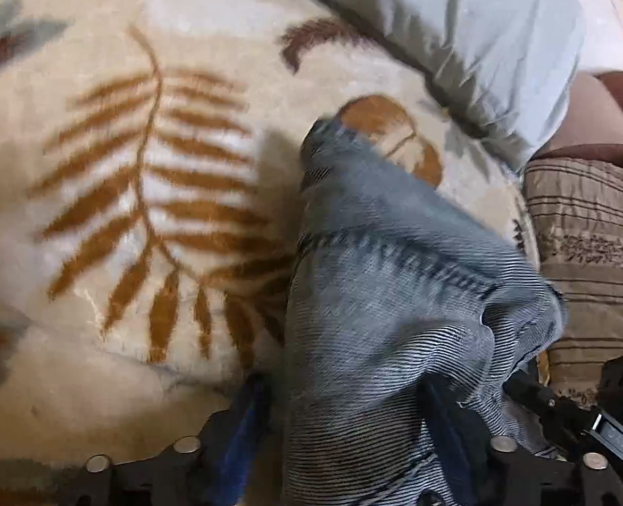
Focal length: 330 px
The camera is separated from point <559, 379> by 36.0 cm.
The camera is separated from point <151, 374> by 9.1 cm.
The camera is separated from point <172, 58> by 13.4 cm.
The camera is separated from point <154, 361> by 9.3 cm.
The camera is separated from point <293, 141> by 17.2 cm.
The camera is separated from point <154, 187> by 11.5 cm.
